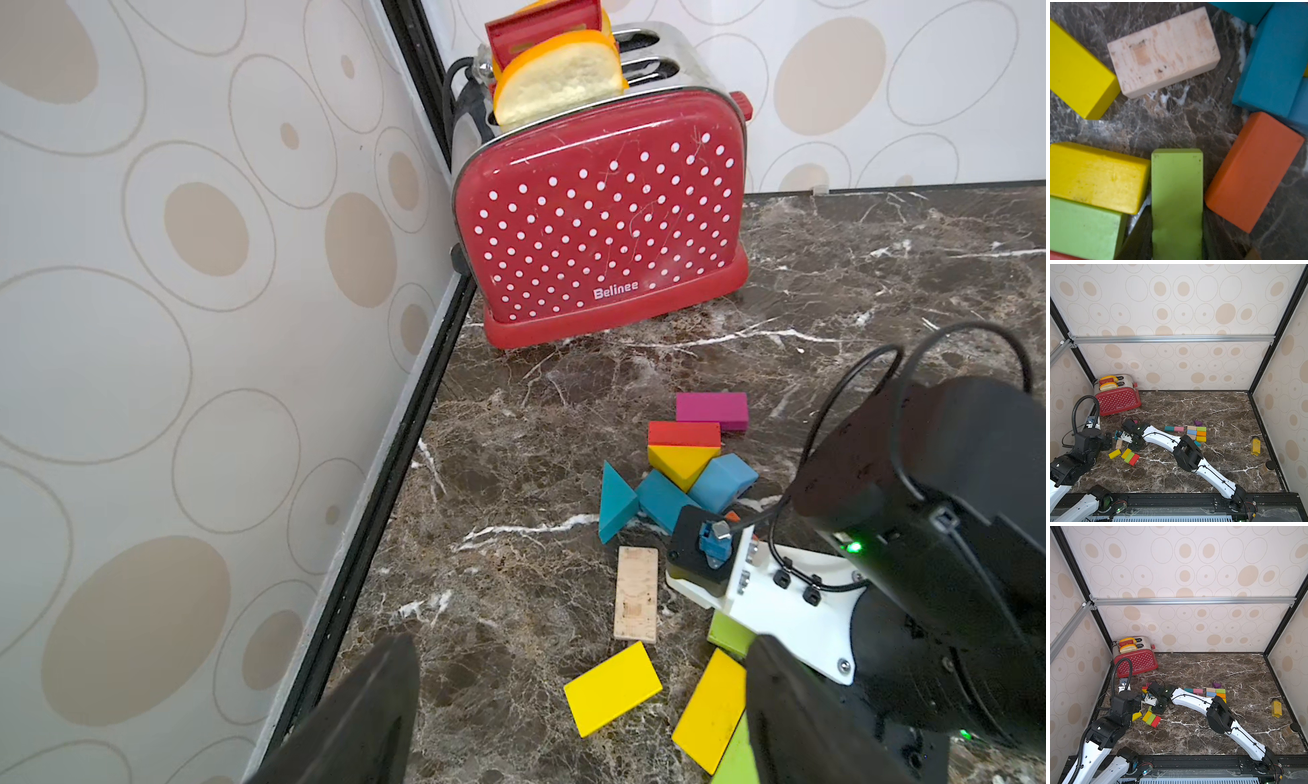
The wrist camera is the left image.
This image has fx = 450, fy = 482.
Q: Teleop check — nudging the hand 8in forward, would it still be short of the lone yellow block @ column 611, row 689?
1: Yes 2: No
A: 2
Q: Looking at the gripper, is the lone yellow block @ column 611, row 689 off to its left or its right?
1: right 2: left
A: 1
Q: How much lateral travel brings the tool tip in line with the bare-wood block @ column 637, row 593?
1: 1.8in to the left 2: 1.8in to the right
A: 2
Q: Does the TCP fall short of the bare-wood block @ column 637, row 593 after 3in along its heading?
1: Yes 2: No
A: 1
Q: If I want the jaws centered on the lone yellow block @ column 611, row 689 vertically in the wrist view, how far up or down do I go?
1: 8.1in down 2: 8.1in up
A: 1
